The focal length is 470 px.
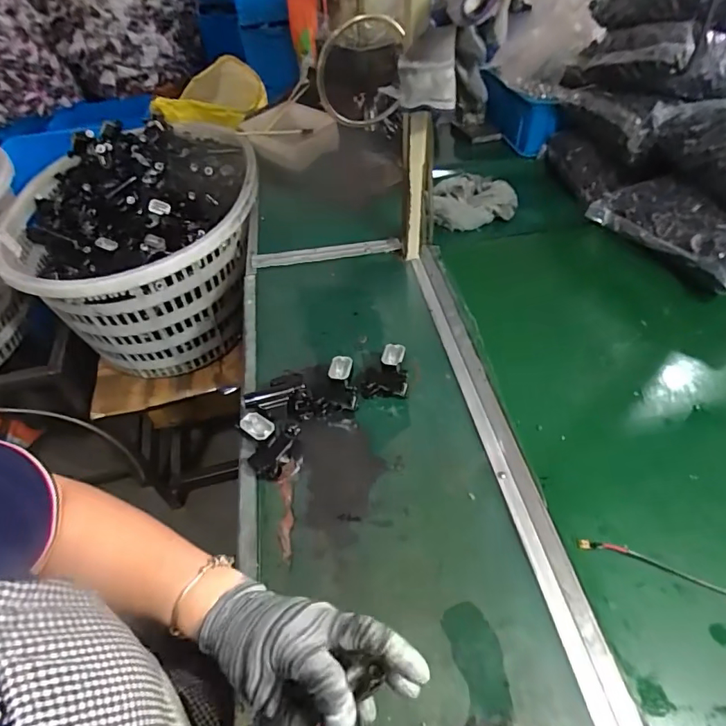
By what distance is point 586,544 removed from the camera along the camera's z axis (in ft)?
1.55

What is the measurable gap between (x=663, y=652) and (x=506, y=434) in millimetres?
246

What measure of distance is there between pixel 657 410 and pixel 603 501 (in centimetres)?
16.6

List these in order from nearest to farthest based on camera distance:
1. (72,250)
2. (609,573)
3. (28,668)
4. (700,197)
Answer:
(28,668) < (609,573) < (700,197) < (72,250)

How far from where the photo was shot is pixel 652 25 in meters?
0.81

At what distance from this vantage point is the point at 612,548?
471mm

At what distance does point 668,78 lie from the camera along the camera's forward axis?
0.77m

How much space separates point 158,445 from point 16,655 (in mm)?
1280

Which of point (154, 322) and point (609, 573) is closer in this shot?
point (609, 573)

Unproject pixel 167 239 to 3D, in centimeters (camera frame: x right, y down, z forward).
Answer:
(-41.7, -26.3, 100.2)

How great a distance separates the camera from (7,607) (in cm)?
21.8

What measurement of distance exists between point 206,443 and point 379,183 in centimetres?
105.0

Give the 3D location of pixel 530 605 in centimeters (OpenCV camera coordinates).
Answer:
(15.5, 22.4, 43.5)

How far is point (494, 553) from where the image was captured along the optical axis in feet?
1.54

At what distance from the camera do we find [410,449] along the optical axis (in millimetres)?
557

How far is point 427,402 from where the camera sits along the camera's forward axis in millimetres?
604

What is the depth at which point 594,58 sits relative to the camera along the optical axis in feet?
2.93

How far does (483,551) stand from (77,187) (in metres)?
1.11

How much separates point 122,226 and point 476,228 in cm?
74.5

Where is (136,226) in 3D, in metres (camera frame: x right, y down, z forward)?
(-0.482, -0.290, 0.999)

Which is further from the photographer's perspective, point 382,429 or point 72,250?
point 72,250

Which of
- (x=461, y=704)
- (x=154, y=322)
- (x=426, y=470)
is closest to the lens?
(x=461, y=704)

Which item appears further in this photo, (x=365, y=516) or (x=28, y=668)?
(x=365, y=516)
